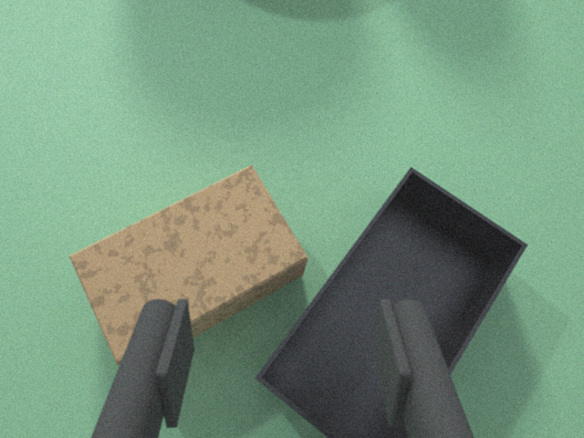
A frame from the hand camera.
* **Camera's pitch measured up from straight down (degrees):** 19
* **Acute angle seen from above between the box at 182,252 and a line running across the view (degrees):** 30
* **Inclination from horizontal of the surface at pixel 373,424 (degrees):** 0
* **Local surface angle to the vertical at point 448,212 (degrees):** 0
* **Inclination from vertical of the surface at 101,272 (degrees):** 90
